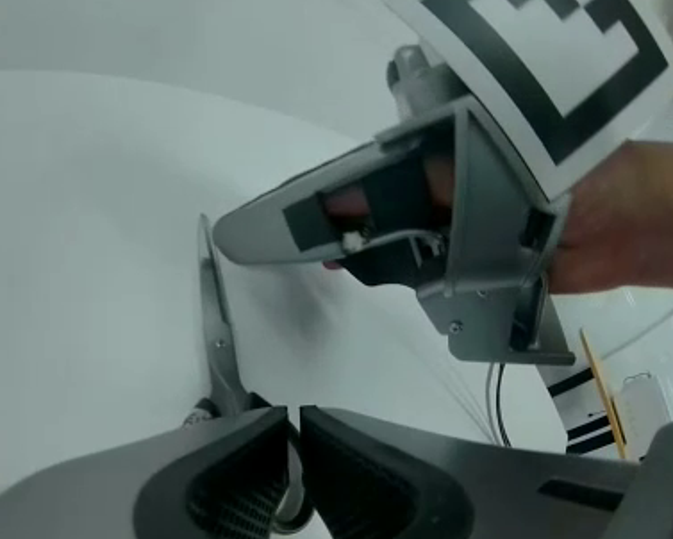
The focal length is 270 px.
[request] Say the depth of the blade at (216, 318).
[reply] I'd estimate 126 millimetres.
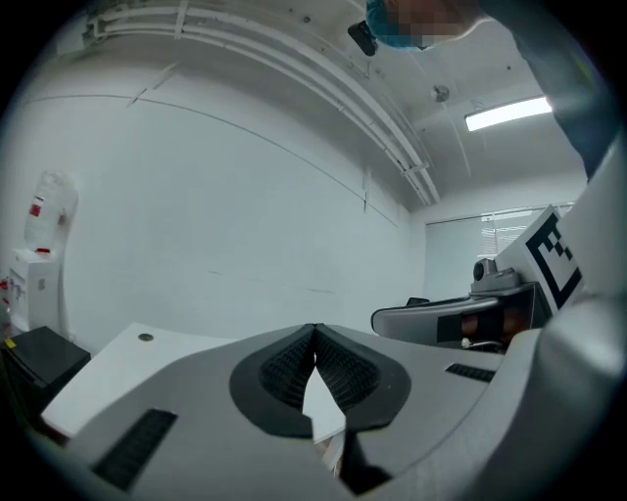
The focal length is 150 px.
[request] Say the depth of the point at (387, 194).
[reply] I'd estimate 1989 millimetres.
